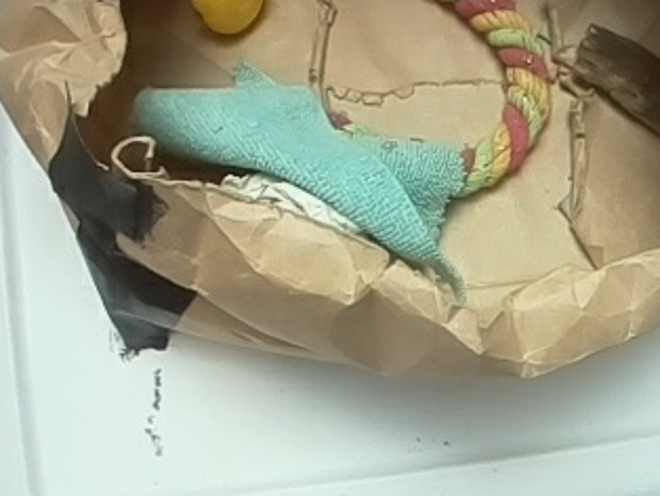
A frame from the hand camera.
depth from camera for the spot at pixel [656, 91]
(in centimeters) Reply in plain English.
The range from the camera to the spot at pixel [656, 91] is 28.7 cm.

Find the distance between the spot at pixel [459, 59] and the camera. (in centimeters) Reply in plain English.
Looking through the camera, the spot at pixel [459, 59] is about 31.1 cm away.

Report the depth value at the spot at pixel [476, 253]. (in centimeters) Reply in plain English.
The spot at pixel [476, 253] lies at roughly 28.9 cm from the camera.

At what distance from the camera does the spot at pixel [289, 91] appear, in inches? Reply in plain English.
Looking through the camera, the spot at pixel [289, 91] is about 11.1 in away.

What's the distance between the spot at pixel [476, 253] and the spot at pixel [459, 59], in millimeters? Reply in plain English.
The straight-line distance between the spot at pixel [476, 253] and the spot at pixel [459, 59] is 87 mm.

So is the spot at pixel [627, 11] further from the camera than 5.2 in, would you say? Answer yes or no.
yes

